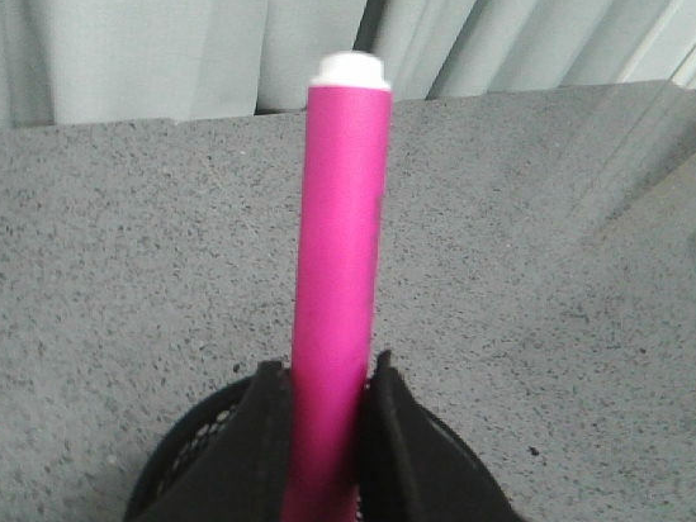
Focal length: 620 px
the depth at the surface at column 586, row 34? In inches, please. Close to 24 inches.
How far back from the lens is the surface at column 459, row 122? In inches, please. Approximately 20 inches.
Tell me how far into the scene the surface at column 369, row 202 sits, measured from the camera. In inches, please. The camera is 4 inches from the surface at column 369, row 202.
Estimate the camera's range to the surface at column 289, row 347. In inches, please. About 11 inches.
